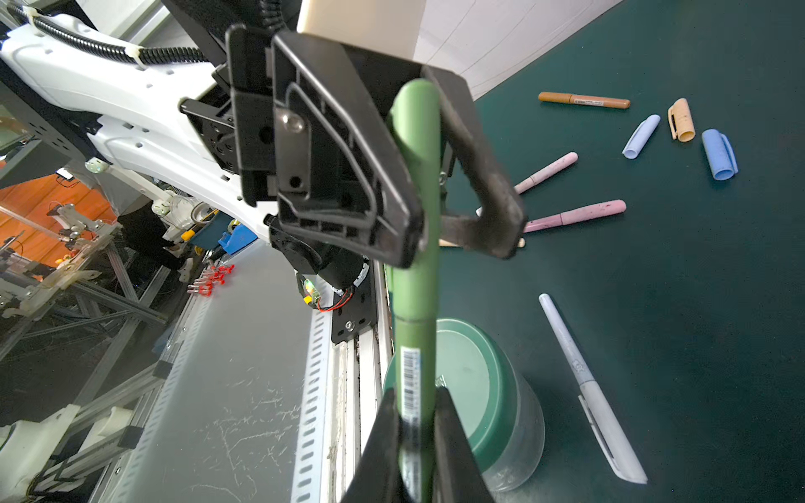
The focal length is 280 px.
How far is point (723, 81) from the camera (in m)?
0.32
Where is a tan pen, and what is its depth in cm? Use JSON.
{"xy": [546, 97], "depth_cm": 45.2}
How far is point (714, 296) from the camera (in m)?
0.22
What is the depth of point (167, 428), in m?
0.47
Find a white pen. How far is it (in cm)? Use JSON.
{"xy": [619, 453], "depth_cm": 18.7}
